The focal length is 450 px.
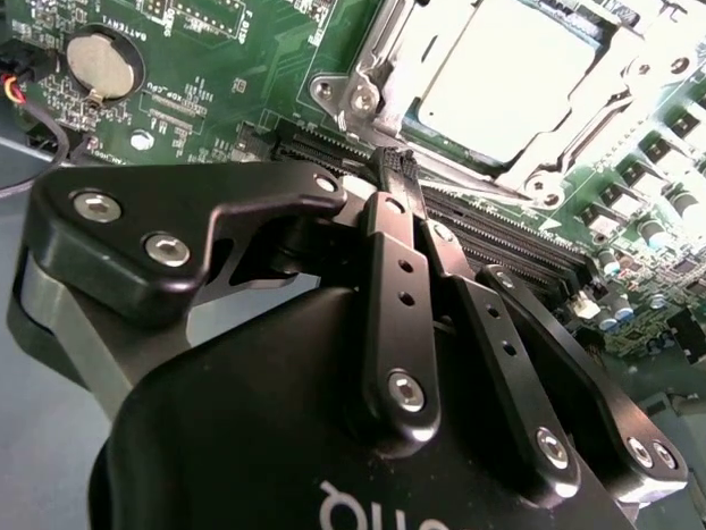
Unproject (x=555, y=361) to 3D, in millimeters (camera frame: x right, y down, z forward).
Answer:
(49, 23, 109)

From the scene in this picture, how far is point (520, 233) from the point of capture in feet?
0.588

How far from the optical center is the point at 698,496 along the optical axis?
0.553 feet

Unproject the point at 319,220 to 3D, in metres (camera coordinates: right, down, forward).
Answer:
(-0.008, -0.011, 0.115)

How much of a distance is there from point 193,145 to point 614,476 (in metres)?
0.158

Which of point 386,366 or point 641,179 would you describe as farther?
point 641,179

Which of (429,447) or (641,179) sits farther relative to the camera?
(641,179)

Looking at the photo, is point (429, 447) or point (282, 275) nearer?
point (429, 447)

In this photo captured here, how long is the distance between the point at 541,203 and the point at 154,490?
16.1 cm

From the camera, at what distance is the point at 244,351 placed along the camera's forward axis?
2.83 inches

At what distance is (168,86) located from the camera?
0.148 metres

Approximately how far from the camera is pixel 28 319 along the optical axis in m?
0.080

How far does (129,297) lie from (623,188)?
0.166 m

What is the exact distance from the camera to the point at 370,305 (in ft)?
0.277

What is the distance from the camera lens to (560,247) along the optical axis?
18.5 cm

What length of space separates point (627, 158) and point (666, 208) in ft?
0.105

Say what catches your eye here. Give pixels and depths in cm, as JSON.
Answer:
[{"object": "cpu cover", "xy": [613, 111], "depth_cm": 14.2}, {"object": "coin battery", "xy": [100, 62], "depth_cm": 13.7}]

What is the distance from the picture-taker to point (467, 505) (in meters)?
0.068
